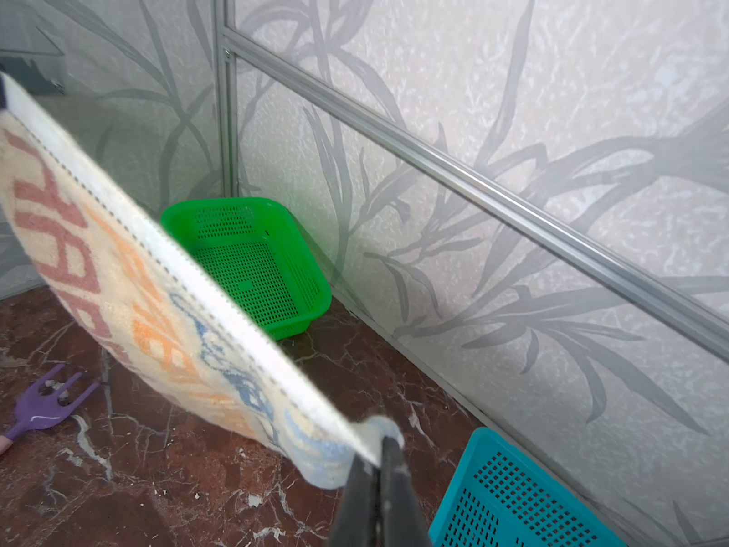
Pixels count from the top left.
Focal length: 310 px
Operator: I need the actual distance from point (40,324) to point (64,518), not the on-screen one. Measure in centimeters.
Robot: 31.5 cm
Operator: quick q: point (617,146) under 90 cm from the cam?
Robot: Yes
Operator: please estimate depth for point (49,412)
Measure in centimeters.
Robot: 44.9 cm
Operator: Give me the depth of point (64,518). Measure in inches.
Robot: 15.5 in
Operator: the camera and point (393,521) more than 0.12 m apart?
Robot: No
